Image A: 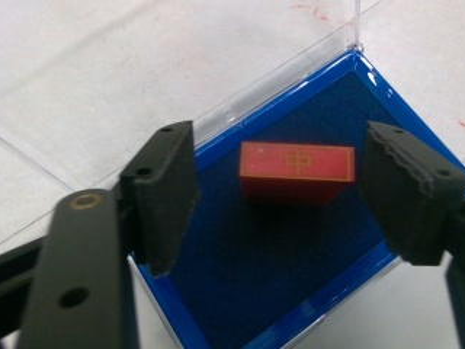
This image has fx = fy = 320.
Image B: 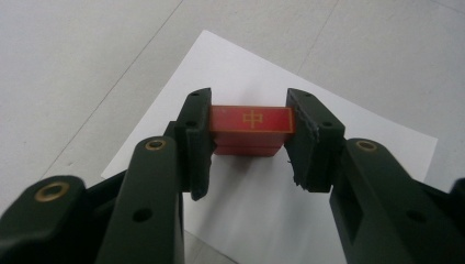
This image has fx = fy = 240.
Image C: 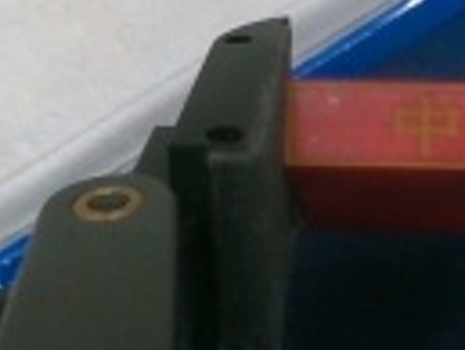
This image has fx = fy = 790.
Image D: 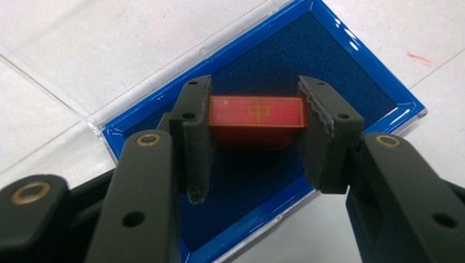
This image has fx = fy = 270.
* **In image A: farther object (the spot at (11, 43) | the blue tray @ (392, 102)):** spot at (11, 43)
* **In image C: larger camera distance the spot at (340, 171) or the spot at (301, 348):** spot at (301, 348)
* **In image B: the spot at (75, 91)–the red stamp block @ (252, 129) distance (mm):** 113
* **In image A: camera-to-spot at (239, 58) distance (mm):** 164
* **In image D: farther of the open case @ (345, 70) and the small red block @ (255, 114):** open case
